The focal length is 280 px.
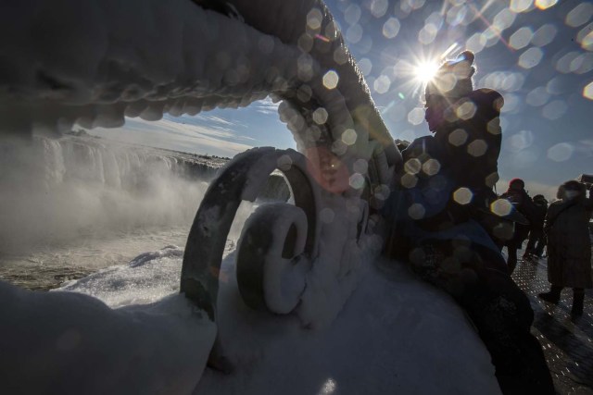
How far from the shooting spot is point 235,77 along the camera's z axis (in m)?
0.86

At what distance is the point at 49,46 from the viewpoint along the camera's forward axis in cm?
47

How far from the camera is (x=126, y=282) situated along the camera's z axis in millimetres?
1520

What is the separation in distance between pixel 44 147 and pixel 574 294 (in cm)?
1398

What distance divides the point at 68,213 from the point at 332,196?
9.76 metres

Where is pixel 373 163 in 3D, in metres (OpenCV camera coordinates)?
(0.68, -0.30, 2.43)

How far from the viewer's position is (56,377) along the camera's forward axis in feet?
1.87

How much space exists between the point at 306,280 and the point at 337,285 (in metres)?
0.35

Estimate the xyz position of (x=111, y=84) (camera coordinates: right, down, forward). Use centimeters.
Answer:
(-40, -24, 59)

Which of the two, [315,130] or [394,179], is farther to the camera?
[394,179]

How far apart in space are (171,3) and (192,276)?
30.9 inches

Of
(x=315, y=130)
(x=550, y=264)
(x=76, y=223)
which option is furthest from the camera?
(x=76, y=223)

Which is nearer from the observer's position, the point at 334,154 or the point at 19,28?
the point at 19,28

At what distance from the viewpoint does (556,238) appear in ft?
15.2

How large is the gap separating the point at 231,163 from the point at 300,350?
832 mm

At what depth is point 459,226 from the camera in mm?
2465

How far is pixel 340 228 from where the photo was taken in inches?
67.6

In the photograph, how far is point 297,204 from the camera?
146cm

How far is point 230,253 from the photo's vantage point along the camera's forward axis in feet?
6.24

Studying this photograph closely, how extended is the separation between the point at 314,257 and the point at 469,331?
1222mm

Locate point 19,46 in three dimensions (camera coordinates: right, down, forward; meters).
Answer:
(-0.45, -0.24, 0.44)

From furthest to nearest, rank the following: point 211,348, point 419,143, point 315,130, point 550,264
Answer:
point 550,264 > point 419,143 > point 315,130 > point 211,348

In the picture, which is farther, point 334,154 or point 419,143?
point 419,143
